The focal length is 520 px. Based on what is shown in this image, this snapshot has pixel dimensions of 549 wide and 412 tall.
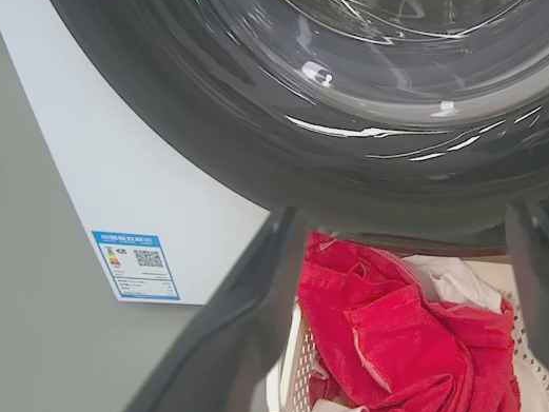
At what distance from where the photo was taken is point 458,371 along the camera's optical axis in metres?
0.47

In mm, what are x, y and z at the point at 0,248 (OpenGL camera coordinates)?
(-371, -57, -826)

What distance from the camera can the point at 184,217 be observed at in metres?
0.57

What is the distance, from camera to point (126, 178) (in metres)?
0.55

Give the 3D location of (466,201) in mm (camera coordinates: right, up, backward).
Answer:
(154, 2, -395)

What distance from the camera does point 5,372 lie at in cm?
66.8

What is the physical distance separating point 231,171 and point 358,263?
15.1 centimetres

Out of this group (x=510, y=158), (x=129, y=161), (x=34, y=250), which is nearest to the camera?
(x=510, y=158)

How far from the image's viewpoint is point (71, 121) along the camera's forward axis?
0.52 metres

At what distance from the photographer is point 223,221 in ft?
1.84

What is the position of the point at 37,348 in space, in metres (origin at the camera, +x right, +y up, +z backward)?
(-0.268, -0.165, -0.687)

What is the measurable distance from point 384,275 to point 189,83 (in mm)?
251

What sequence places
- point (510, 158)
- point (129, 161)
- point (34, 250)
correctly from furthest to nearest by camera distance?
point (34, 250) > point (129, 161) > point (510, 158)

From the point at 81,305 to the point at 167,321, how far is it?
4.60 inches

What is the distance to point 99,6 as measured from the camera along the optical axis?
390mm

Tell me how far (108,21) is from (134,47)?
0.02 metres

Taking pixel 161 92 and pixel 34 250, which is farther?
pixel 34 250

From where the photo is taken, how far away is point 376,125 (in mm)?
395

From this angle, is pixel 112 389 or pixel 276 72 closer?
pixel 276 72

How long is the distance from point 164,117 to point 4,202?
1.845 feet

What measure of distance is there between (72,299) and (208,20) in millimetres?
477

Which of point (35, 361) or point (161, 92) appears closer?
point (161, 92)

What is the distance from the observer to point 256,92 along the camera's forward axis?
1.330 ft
